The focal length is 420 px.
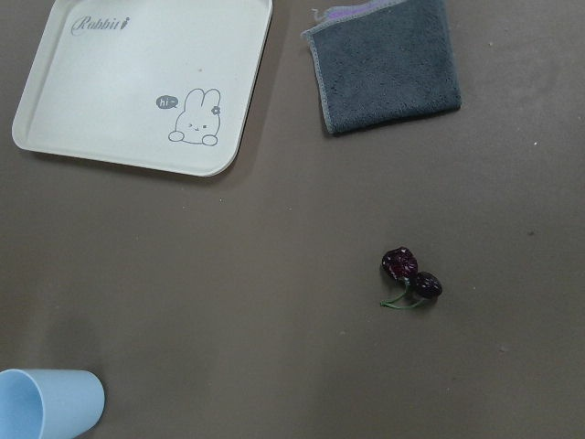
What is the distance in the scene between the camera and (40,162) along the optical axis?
507 mm

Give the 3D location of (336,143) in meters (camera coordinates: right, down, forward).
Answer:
(0.041, -0.071, 0.402)

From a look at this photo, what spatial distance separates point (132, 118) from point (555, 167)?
42.3 cm

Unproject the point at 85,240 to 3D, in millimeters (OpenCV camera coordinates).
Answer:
(-228, 25, 463)

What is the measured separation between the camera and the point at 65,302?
17.86 inches

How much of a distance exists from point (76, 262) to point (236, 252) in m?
0.189

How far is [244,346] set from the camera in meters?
0.386

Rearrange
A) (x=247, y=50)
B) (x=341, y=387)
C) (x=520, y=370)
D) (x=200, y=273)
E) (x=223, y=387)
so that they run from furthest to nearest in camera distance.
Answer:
(x=247, y=50) > (x=200, y=273) > (x=223, y=387) > (x=341, y=387) > (x=520, y=370)

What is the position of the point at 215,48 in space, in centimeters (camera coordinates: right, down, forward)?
(-8.6, -18.7, 46.4)

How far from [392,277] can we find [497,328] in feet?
0.290

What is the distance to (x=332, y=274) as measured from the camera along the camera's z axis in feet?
1.237

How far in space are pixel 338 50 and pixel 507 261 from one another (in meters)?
0.246

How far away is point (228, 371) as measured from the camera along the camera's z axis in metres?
0.385

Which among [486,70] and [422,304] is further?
[486,70]

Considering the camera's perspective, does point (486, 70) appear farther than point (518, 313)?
Yes

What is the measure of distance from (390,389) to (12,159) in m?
0.508

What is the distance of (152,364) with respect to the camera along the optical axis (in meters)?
0.409

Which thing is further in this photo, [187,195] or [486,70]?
[187,195]

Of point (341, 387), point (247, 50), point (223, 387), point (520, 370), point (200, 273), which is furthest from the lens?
point (247, 50)

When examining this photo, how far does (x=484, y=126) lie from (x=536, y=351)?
187 mm

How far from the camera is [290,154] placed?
41.4 cm

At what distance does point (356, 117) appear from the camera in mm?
388

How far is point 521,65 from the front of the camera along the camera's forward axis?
367mm
